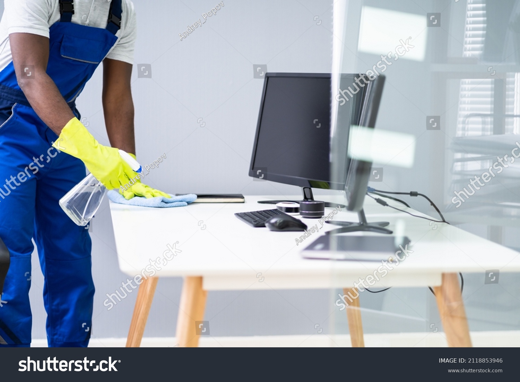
Input: What would the yellow rubber glove at x=94, y=155 measure tip to tip (cm)?
Output: 26cm
Input: distance from camera to the yellow rubber glove at x=94, y=155 (cm)?
Output: 222cm
